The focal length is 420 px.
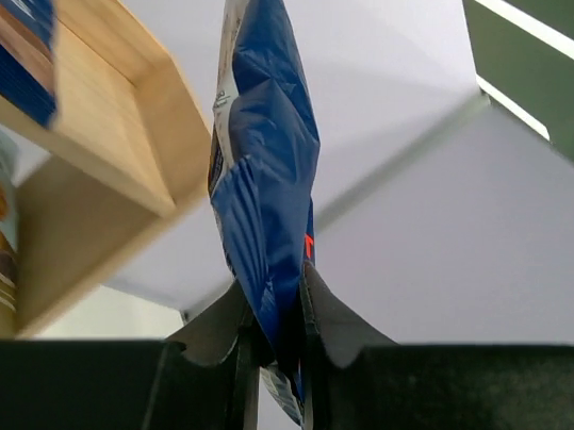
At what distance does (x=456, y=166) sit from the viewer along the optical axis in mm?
969

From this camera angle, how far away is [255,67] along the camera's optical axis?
4.13 inches

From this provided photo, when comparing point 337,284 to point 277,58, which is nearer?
point 277,58

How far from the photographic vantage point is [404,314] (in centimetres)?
87.6

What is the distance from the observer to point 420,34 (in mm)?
791

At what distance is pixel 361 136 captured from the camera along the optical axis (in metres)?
0.927

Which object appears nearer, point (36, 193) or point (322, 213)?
point (36, 193)

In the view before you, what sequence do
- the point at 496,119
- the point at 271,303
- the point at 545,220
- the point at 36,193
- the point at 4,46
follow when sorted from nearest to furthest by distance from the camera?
the point at 271,303 → the point at 4,46 → the point at 36,193 → the point at 545,220 → the point at 496,119

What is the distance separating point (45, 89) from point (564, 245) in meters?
0.897

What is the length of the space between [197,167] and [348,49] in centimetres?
51.5

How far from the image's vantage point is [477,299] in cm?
82.6

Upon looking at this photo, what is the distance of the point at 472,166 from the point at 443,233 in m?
0.177

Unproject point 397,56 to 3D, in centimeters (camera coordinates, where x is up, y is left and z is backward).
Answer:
(30.8, -21.6, -80.8)

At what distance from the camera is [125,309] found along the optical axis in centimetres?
90.3

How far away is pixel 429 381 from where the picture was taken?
32mm

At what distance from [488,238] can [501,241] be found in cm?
2.5

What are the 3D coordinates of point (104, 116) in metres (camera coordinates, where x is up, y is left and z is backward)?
(0.076, 0.141, -0.321)

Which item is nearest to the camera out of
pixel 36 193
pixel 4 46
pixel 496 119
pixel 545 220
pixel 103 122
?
pixel 4 46

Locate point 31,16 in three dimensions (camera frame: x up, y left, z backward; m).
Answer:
(0.121, 0.156, -0.252)

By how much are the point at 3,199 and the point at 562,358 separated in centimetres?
43.9

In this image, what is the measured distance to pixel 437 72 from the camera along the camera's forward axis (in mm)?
891

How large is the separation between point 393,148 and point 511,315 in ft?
1.482
